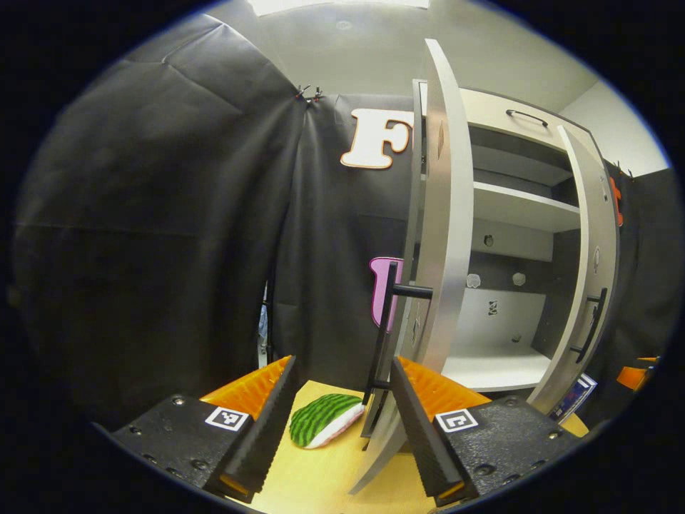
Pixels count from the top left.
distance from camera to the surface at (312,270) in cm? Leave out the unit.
69.2
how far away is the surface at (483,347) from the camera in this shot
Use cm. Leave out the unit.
54.7
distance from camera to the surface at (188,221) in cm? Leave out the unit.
35.6
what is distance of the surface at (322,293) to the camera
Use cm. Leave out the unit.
70.3
